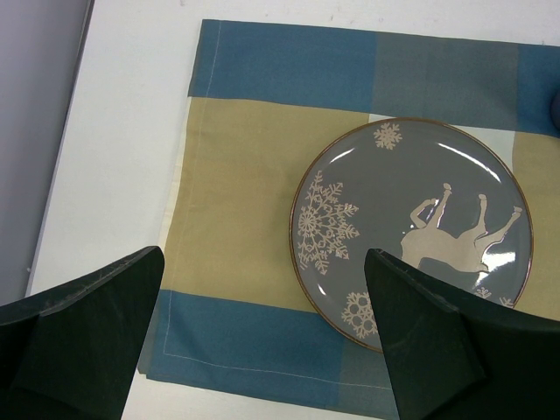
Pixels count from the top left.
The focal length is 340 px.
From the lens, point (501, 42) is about three hundred thirty-six millimetres away.
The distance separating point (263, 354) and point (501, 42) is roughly three hundred eighty-two millimetres.
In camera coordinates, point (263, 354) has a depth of three hundred thirteen millimetres.
